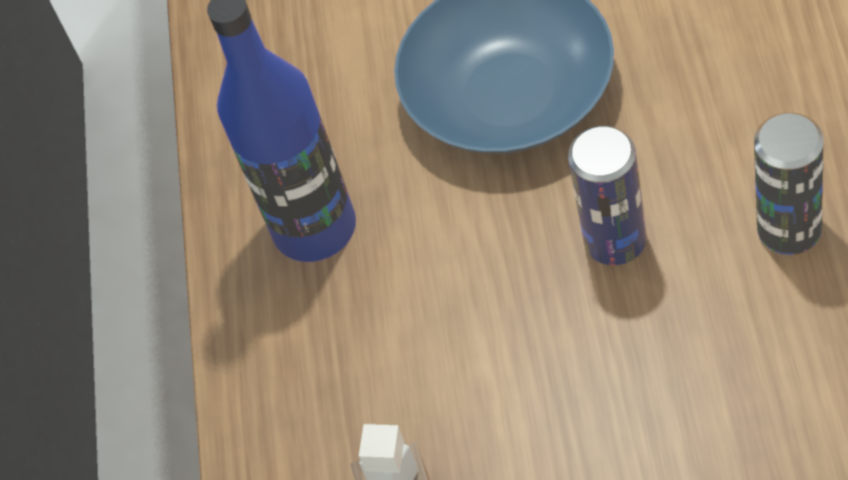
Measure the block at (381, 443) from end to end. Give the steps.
True span ≈ 3.5 cm
Edges: (380, 471), (382, 425)
Apparent span = sqrt((382 - 380)^2 + (471 - 425)^2) = 46 px
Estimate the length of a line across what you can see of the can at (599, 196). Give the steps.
True span ≈ 5.1 cm
Edges: (576, 201), (640, 190)
Apparent span = sqrt((640 - 576)^2 + (201 - 190)^2) = 65 px
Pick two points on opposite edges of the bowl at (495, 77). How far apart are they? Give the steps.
True span ≈ 18.8 cm
Edges: (395, 77), (609, 77)
Apparent span = 609 - 395 = 214 px
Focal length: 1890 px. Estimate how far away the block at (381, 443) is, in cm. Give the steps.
Distance from the camera = focal length * true span / apparent span = 1890 * 3.5 / 46 = 143.8 cm
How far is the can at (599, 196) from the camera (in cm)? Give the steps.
Distance from the camera = focal length * true span / apparent span = 1890 * 5.1 / 65 = 148.3 cm
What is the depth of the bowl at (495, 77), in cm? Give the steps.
Distance from the camera = focal length * true span / apparent span = 1890 * 18.8 / 214 = 166.0 cm
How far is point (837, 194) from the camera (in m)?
1.577
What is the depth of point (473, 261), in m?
1.602
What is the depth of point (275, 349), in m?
1.588
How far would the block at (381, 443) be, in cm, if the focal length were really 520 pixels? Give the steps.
Distance from the camera = focal length * true span / apparent span = 520 * 3.5 / 46 = 39.6 cm
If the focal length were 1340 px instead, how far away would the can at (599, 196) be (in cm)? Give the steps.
Distance from the camera = focal length * true span / apparent span = 1340 * 5.1 / 65 = 105.1 cm
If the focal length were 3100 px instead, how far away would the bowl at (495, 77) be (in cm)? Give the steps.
Distance from the camera = focal length * true span / apparent span = 3100 * 18.8 / 214 = 272.3 cm
